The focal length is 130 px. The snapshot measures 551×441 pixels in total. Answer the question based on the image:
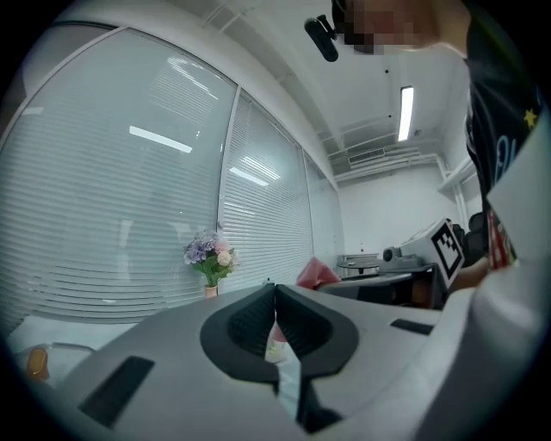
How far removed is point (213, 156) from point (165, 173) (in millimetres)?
262

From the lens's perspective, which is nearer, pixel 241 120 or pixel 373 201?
pixel 241 120

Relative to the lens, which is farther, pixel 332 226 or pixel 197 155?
pixel 332 226

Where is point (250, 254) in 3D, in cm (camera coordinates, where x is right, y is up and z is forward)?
(-13.8, -19.1, 71.4)

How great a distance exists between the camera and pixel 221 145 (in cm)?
64.6

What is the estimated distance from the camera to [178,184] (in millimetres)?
457

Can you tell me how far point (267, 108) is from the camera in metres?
1.060

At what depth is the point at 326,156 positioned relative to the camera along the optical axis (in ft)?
9.414

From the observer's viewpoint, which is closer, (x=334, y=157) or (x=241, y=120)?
(x=241, y=120)

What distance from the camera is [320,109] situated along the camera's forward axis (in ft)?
6.136

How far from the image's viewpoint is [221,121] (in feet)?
2.148

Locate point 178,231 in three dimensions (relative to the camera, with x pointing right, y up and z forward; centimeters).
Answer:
(-38.1, -4.1, 44.3)

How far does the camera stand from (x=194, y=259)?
1.191 feet

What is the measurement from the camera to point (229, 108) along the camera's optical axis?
27.99 inches

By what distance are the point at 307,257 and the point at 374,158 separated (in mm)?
2912

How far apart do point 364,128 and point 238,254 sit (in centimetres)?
339.8

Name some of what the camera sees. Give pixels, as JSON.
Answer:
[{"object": "cloth", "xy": [317, 274]}]

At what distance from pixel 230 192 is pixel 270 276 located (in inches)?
22.57
